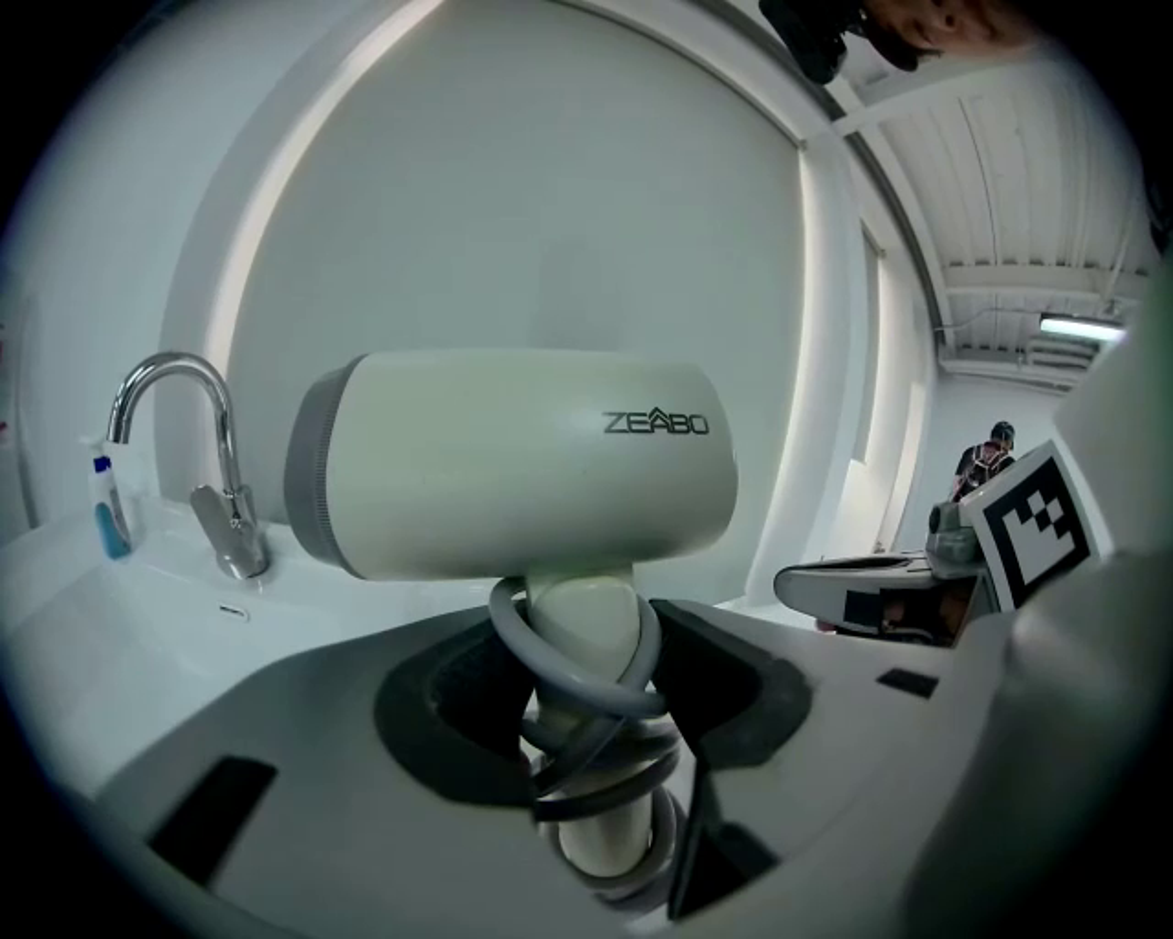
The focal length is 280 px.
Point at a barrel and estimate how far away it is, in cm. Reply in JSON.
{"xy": [515, 457], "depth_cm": 6.6}
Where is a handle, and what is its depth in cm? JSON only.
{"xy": [592, 642], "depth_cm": 7.4}
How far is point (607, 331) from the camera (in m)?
0.509
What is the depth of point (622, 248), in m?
0.477
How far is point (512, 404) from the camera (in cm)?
6.8
